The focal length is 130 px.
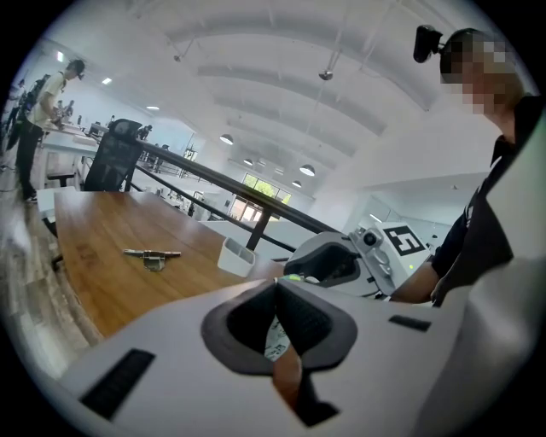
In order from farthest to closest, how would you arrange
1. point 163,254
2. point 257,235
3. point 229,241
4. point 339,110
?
point 339,110 → point 257,235 → point 229,241 → point 163,254

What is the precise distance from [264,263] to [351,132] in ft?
13.369

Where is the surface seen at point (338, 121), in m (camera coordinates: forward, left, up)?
(2.733, -1.743, 2.531)

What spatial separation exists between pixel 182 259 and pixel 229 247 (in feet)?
0.554

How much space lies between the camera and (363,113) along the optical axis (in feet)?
6.779

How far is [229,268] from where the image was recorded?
1.329ft

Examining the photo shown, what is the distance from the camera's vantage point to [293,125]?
3714 mm

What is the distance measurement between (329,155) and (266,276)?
16.277 ft

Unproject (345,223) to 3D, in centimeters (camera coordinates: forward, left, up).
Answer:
(311.9, -193.4, -17.6)

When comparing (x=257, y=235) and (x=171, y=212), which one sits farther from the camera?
(x=257, y=235)

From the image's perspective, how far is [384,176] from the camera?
6.410 ft

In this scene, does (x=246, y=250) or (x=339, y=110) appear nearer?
(x=246, y=250)

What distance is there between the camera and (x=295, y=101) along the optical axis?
2.703m

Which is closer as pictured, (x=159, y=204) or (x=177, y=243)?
(x=177, y=243)

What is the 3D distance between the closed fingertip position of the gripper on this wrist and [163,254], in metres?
0.363

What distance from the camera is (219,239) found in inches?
23.31

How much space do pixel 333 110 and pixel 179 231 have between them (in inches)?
151.36

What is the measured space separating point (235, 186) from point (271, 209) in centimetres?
24.7

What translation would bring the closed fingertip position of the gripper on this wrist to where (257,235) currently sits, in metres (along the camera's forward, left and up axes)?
(0.676, 0.104, -0.068)

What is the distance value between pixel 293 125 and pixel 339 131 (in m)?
1.522

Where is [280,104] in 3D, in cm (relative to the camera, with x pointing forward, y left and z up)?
(303.8, -22.0, 327.4)

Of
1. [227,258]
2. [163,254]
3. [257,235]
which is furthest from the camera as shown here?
[257,235]

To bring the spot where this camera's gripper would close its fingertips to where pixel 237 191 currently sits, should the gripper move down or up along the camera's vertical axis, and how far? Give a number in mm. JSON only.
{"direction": "up", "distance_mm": 199}

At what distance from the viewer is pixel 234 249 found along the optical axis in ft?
1.512

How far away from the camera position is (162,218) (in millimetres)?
487

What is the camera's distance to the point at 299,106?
2.839 meters

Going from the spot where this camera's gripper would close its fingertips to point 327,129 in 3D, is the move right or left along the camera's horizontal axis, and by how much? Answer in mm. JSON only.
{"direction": "right", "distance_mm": 1619}
